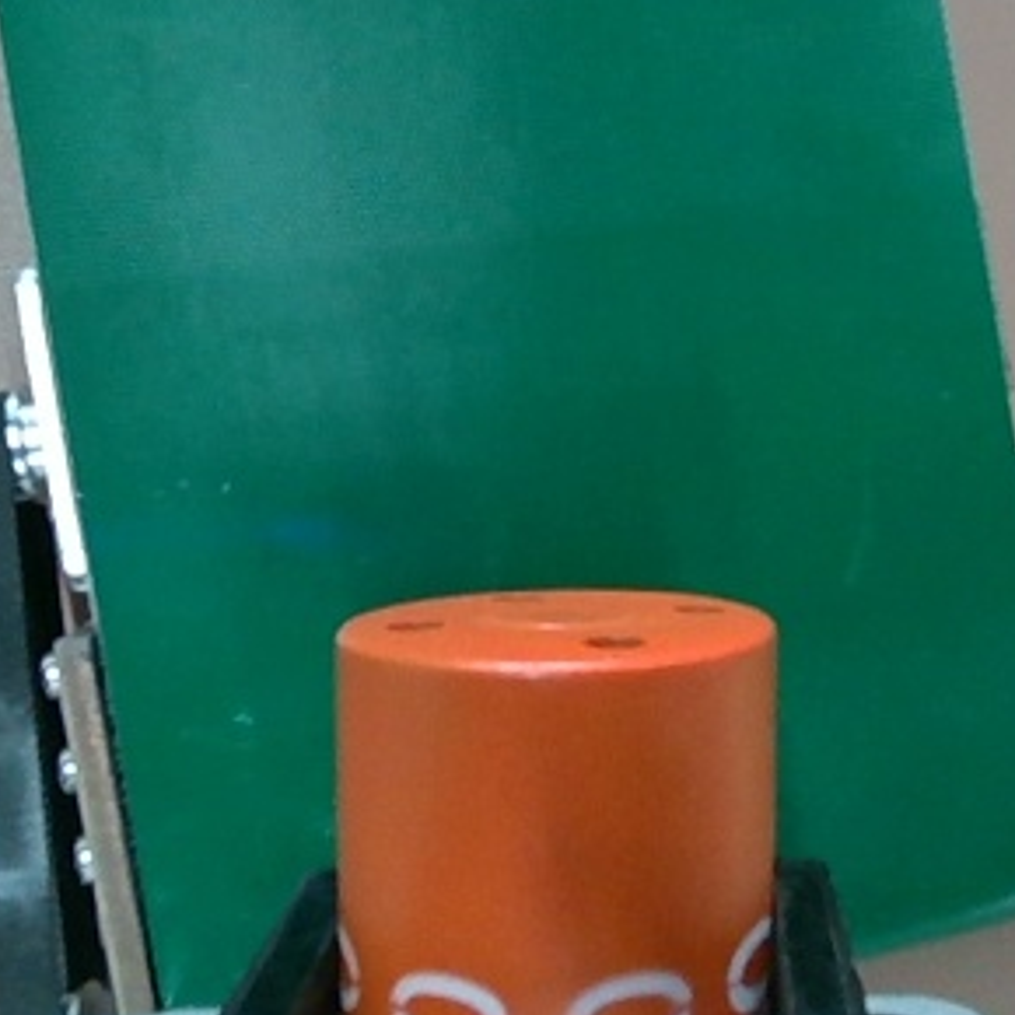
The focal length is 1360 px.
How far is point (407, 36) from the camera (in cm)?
21.0
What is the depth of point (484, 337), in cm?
21.1
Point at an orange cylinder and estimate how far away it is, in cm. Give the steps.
Location: (554, 866)
Endpoints: (341, 920), (771, 920)
Size in pixels = 771 - 341 = 430 px
Actual size ≈ 4.1 cm
Distance = focal length × actual size / size in pixels = 1360 × 4.1 / 430 = 13.0 cm
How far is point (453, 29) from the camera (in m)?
0.212
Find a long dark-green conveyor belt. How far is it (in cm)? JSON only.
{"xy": [463, 96], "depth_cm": 21.1}
